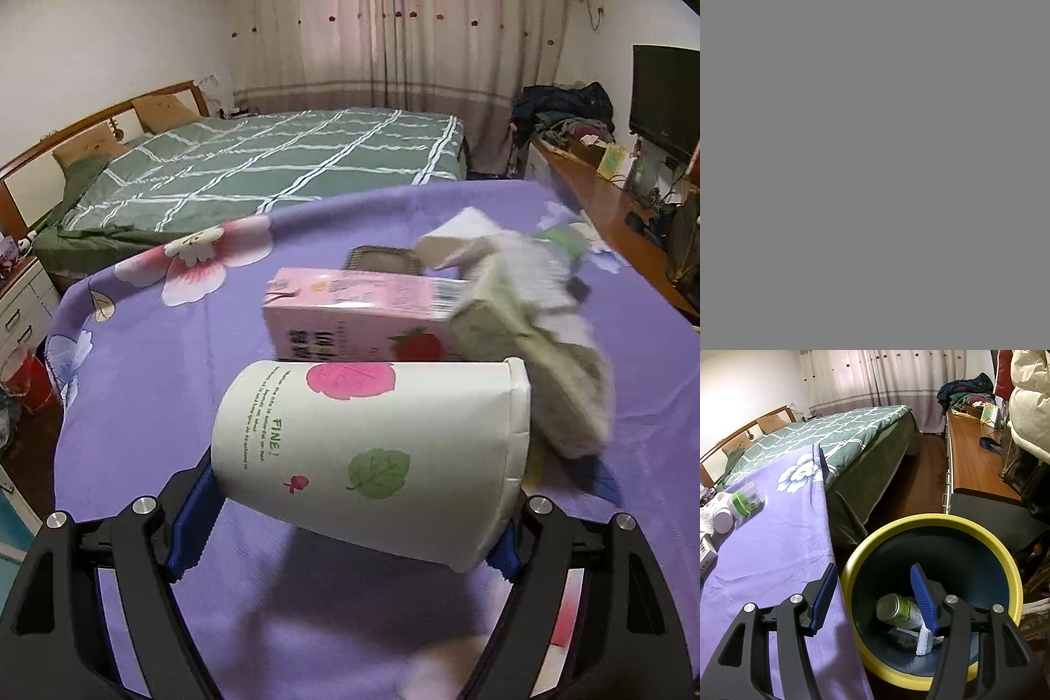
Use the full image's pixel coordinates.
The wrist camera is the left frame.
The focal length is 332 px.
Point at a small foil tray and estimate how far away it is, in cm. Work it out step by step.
Position in the image: (383, 258)
Edges: (347, 257), (421, 262)
Size in pixels = √((421 − 347)² + (262 − 257)²) = 74 px
Actual size ≈ 5.7 cm
Distance from the camera = focal length × actual size / size in pixels = 332 × 5.7 / 74 = 25.6 cm
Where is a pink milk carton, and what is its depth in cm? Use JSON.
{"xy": [350, 316], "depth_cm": 18.3}
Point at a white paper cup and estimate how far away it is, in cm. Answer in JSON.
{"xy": [372, 446], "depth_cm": 7.2}
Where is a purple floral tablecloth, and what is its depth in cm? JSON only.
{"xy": [151, 388], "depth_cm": 21.2}
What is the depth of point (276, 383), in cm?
9.1
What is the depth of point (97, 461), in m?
0.174
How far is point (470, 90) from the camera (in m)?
1.870
